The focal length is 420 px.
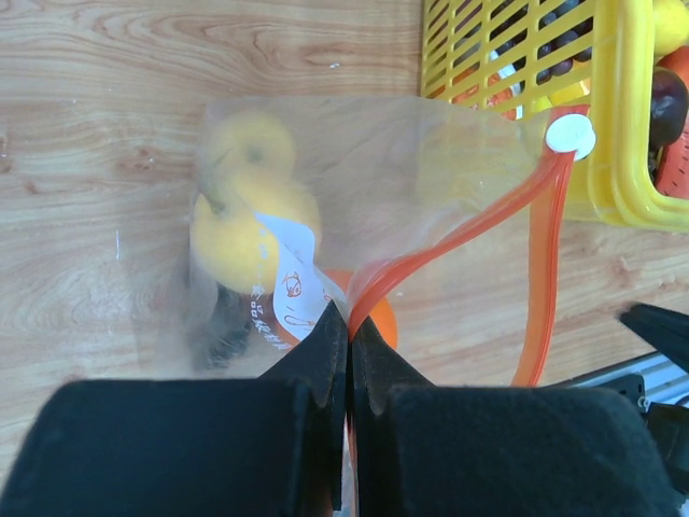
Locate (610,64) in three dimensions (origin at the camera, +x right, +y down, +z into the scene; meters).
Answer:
(0.116, -0.088, 0.185)

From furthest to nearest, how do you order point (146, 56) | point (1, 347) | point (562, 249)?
point (562, 249), point (146, 56), point (1, 347)

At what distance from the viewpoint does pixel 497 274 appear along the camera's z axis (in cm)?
45.2

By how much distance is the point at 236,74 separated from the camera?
342 millimetres

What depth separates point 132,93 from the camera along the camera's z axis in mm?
314

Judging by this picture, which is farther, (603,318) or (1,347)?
(603,318)

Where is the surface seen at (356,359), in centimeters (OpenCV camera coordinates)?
(0.1, 2.2, 9.5)

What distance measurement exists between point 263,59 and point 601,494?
38.2cm

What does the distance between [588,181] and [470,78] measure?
14.8 cm

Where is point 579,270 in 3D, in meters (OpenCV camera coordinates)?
(0.274, 0.010, 0.500)

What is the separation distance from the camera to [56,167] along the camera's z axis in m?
0.30

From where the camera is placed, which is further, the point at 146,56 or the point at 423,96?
the point at 423,96

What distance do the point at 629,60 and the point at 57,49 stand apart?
1.161 feet

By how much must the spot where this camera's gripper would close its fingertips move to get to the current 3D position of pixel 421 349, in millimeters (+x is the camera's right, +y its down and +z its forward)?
(71, 68, 269)

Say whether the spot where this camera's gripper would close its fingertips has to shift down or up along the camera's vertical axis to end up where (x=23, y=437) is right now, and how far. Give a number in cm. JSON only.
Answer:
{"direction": "down", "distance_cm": 10.6}

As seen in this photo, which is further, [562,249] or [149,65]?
[562,249]

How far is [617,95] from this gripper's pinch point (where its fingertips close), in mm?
152

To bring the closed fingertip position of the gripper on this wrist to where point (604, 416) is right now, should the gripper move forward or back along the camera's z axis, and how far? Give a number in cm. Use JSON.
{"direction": "back", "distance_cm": 11.6}

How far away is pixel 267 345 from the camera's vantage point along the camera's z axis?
1.109 ft

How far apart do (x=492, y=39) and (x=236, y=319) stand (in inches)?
11.03

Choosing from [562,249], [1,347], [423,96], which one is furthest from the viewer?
[562,249]

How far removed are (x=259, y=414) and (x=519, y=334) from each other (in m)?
0.48

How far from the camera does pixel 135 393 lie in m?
0.03

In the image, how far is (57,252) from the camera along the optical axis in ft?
0.98

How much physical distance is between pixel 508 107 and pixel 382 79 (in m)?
0.16

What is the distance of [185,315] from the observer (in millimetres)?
334

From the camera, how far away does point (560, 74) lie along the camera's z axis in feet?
0.74
